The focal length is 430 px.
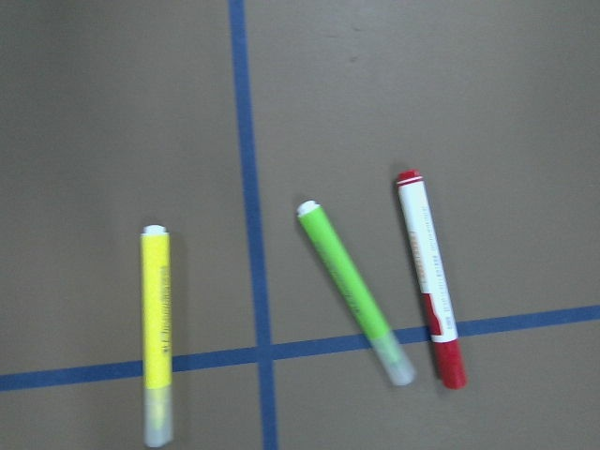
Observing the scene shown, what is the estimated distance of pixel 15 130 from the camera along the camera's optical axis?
269 millimetres

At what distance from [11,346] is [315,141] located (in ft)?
0.75

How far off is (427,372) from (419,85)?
19.3 centimetres

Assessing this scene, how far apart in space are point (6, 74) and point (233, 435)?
268 mm

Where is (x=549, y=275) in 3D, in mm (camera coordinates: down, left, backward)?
(33, -172, -300)

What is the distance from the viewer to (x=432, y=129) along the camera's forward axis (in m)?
0.29

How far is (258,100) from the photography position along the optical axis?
11.15 inches

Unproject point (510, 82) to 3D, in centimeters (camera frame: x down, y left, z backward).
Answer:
(-10.0, -14.5, -30.0)

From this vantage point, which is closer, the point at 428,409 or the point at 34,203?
the point at 34,203

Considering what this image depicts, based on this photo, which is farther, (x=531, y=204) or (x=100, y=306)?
(x=531, y=204)

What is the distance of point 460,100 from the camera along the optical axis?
0.30 meters

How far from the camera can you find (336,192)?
0.29 m

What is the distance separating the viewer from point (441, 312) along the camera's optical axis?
277mm

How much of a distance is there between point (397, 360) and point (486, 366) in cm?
6.5

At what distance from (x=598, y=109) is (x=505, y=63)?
0.08 metres

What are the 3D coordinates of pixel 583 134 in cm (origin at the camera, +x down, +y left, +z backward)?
(-6.5, -19.9, -30.5)

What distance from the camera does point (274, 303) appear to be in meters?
0.28

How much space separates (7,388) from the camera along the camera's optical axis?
0.27m

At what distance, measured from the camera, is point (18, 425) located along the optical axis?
266 millimetres

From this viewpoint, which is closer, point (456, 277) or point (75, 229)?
point (75, 229)

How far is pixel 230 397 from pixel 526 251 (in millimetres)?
221
